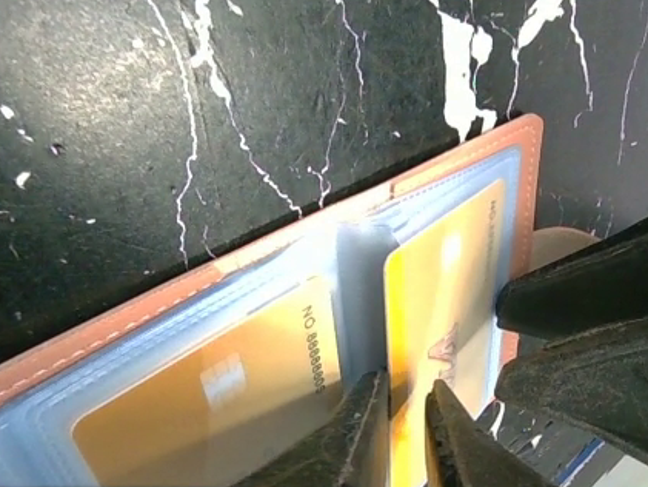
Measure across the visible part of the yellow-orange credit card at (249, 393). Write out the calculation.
Actual size ~ 5.3 cm
Endpoints: (101, 483), (336, 342)
Size in pixels = sqrt((336 - 101)**2 + (483 - 342)**2) = 274 px
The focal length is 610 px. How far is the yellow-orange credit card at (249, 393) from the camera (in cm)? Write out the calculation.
Distance from the camera = focal length * actual size / size in pixels = 610 * 5.3 / 274 = 11.8 cm
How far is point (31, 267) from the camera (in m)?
0.09
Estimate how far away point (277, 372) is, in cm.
12.3
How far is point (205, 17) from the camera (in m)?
0.09
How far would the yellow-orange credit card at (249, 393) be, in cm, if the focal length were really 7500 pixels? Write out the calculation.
Distance from the camera = focal length * actual size / size in pixels = 7500 * 5.3 / 274 = 145.1 cm
